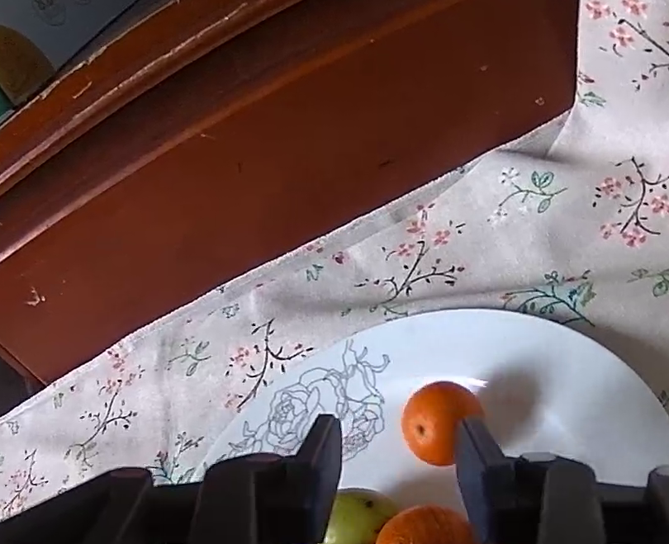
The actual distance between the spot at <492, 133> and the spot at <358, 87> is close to 7.7 cm.
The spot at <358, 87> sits 29.1 cm from the camera.
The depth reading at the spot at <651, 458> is 16.9 cm.
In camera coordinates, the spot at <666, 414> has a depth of 17.4 cm.
